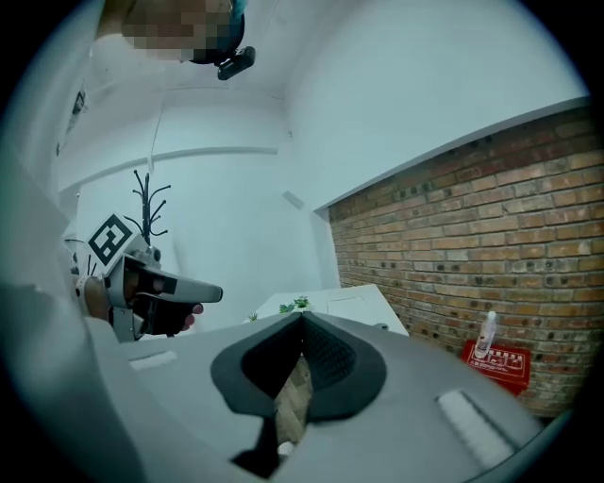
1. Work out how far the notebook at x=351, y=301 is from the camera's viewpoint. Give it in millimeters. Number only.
790
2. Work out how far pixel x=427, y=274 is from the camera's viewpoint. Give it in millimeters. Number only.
617
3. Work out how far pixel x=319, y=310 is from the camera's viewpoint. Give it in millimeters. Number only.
754
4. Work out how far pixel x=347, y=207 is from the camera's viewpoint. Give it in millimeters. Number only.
1116
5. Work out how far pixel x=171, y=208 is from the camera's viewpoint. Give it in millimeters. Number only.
946
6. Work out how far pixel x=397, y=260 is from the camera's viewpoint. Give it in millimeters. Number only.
782
